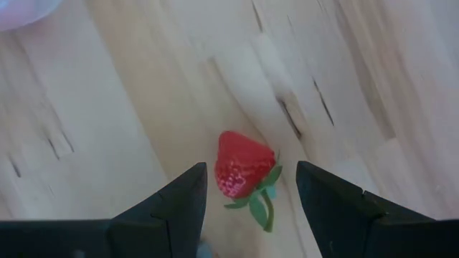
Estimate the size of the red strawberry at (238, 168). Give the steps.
True size ~ 3.2 cm
Opposite edges: (226, 195), (252, 139)
Size in pixels = sqrt((252 - 226)**2 + (195 - 139)**2) = 62 px
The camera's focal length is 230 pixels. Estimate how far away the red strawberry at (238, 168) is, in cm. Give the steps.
Depth = focal length * true size / size in pixels = 230 * 3.2 / 62 = 11.9 cm
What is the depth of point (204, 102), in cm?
13.5
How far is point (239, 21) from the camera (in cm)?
13.3
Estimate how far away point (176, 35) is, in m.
0.13
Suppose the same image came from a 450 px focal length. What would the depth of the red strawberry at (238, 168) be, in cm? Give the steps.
Depth = focal length * true size / size in pixels = 450 * 3.2 / 62 = 23.2 cm
